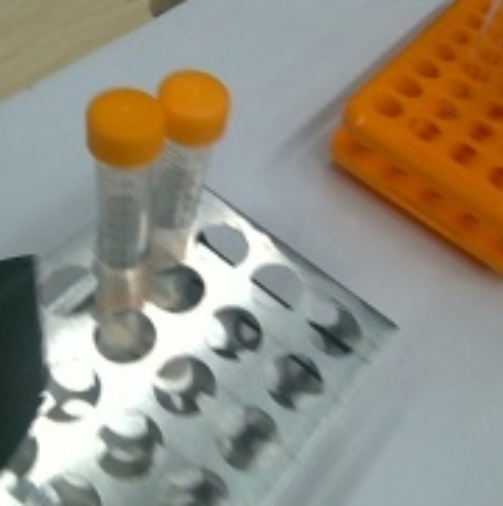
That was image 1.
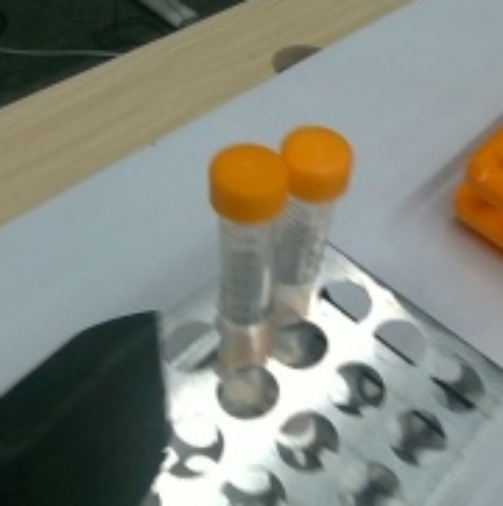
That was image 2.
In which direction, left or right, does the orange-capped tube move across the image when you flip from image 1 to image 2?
right
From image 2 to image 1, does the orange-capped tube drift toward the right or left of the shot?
left
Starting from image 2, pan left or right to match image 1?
right
